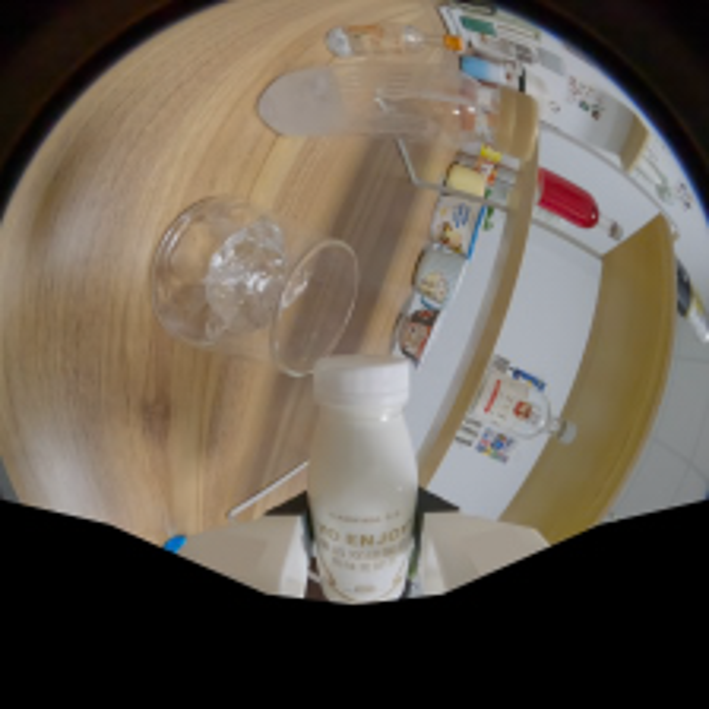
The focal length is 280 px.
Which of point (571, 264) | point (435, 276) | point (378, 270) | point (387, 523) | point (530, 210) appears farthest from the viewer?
point (571, 264)

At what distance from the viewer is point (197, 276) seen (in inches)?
3.61

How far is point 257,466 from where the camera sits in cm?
28.4

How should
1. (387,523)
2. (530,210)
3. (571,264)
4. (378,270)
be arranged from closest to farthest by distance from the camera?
(387,523) < (530,210) < (378,270) < (571,264)

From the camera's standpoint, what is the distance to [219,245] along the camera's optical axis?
91mm

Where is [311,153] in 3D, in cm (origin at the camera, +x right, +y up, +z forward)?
(-3.1, 14.9, 16.0)

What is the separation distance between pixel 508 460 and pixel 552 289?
134.0 centimetres

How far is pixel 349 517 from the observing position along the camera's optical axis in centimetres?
8.7

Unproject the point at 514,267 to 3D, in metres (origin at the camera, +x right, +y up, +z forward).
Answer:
(0.101, 0.056, 0.147)

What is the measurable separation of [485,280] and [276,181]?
78.67 inches

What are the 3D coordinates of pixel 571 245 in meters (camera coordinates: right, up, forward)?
(1.500, 0.771, 1.336)

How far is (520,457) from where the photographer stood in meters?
1.744

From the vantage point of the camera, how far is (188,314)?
0.101 metres

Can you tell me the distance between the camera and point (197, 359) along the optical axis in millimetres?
157

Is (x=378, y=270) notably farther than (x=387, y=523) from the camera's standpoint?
Yes

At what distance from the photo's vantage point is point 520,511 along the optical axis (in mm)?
274

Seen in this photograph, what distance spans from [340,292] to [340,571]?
0.136 m

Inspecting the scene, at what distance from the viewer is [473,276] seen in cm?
184.2

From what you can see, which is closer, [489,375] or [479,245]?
[489,375]

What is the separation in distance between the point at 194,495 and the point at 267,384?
0.415 ft

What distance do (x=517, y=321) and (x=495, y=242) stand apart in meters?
0.617

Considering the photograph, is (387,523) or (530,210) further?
(530,210)

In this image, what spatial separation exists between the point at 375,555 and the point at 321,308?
12.3cm
